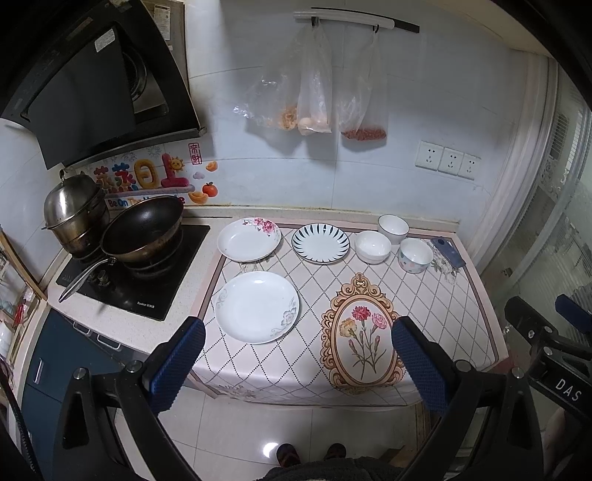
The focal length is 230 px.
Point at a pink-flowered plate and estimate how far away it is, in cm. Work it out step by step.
Pixel: (249, 239)
Edge pixels: (217, 245), (281, 234)
Size in pixels = √((281 − 217)² + (245 − 234)²) = 65 px
Actual size ≈ 20.6 cm
Distance = focal length × actual size ÷ size in pixels = 230 × 20.6 ÷ 65 = 72.9 cm
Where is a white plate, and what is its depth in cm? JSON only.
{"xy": [256, 306], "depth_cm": 53.8}
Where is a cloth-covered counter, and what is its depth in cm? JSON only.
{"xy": [426, 296], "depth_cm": 56.0}
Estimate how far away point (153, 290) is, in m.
0.56
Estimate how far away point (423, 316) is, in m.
0.52
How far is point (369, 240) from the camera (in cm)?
68.6
